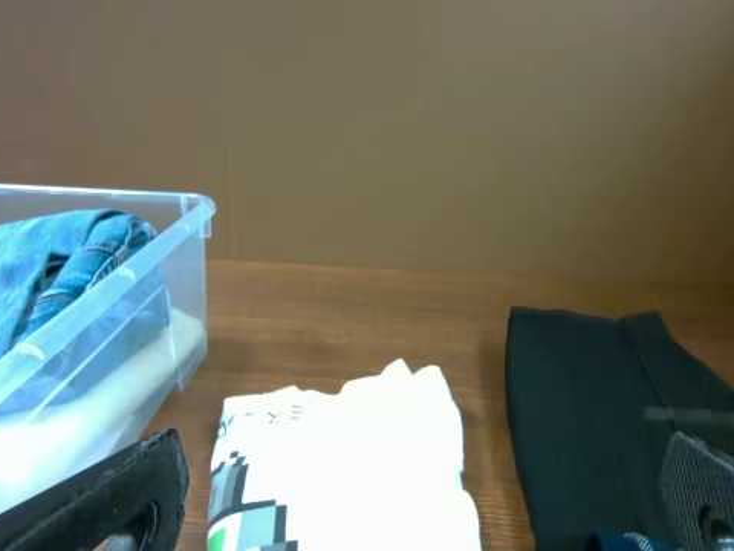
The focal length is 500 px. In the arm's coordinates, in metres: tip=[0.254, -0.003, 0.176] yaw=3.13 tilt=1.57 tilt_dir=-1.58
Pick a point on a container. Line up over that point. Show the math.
Container: at (121, 349)
Going straight down, the gripper lands: below the picture
Gap right in the picture: about -0.183 m
Gap up in the picture: about 0.175 m
Picture right, in the arm's axes = (cos(yaw), sin(yaw)) = (cos(3.13), sin(3.13)) = (-1.000, 0.012)
Picture up, in the arm's axes = (-sin(yaw), cos(yaw)) = (-0.012, -1.000)
Move = gap right * picture right + gap up * picture up = -0.183 * (-1.000, 0.012) + 0.175 * (-0.012, -1.000) = (0.181, -0.177) m
Target = tip + move = (0.254, -0.003) + (0.181, -0.177) = (0.435, -0.180) m
Distance to move = sqrt(0.181^2 + (-0.177)^2) = 0.253 m
Lined up already (within 0.02 m)? 0.253 >= 0.02, so no
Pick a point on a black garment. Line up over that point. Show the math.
Black garment: at (610, 389)
Going straight down, the gripper lands: below the picture
Gap right in the picture: about 0.135 m
Gap up in the picture: about 0.225 m
Picture right, in the arm's axes = (cos(yaw), sin(yaw)) = (cos(3.13), sin(3.13)) = (-1.000, 0.012)
Picture up, in the arm's axes = (-sin(yaw), cos(yaw)) = (-0.012, -1.000)
Move = gap right * picture right + gap up * picture up = 0.135 * (-1.000, 0.012) + 0.225 * (-0.012, -1.000) = (-0.138, -0.223) m
Target = tip + move = (0.254, -0.003) + (-0.138, -0.223) = (0.116, -0.226) m
Distance to move = sqrt((-0.138)^2 + (-0.223)^2) = 0.262 m
Lined up already (within 0.02 m)? 0.262 >= 0.02, so no
